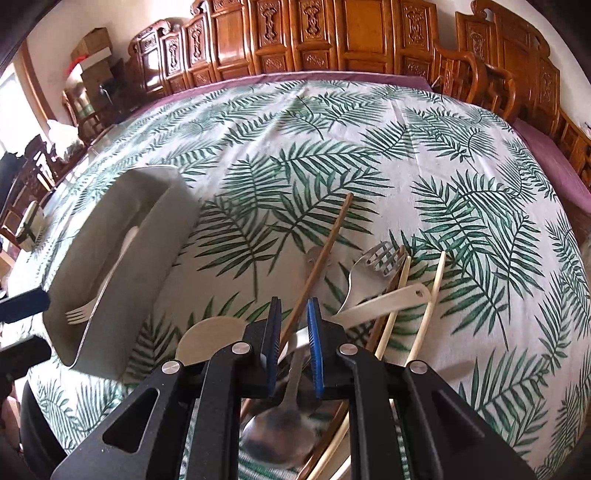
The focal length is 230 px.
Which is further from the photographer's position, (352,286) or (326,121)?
(326,121)

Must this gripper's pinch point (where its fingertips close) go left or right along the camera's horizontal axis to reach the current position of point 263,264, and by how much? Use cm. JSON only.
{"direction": "left", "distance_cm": 2.5}

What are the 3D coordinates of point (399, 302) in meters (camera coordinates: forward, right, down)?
(0.128, 0.065, 0.033)

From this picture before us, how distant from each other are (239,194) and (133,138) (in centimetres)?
48.5

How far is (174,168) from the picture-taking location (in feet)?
0.587

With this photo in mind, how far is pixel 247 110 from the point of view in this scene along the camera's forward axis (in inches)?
14.07

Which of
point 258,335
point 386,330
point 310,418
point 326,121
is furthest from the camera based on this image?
point 326,121

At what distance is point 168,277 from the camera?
182mm

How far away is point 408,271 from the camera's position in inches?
5.98

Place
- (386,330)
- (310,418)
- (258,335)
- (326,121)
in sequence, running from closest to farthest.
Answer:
(258,335), (310,418), (386,330), (326,121)

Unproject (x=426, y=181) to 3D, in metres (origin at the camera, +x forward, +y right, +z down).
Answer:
(0.203, 0.140, -0.072)

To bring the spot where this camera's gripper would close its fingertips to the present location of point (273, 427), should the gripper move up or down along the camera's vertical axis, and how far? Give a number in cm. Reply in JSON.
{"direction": "down", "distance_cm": 6.6}

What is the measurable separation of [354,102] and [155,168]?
331 millimetres

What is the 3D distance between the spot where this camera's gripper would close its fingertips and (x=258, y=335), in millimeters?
42

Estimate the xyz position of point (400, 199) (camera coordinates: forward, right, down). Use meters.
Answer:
(0.194, 0.100, -0.047)

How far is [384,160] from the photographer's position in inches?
8.90

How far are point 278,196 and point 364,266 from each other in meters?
0.110

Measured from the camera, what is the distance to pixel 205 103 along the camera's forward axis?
1.451 ft

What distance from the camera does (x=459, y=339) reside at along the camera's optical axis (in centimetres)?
12.0

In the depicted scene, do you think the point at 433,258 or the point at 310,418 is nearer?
the point at 310,418

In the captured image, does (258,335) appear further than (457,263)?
No

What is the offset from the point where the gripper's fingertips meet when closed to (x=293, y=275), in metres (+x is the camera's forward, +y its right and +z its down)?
(0.039, -0.002, -0.017)

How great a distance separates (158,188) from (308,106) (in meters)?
0.274

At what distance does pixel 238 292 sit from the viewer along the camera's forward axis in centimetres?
16.6

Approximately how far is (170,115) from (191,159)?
332 millimetres

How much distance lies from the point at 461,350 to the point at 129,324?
25.4cm

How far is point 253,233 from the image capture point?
19.5cm
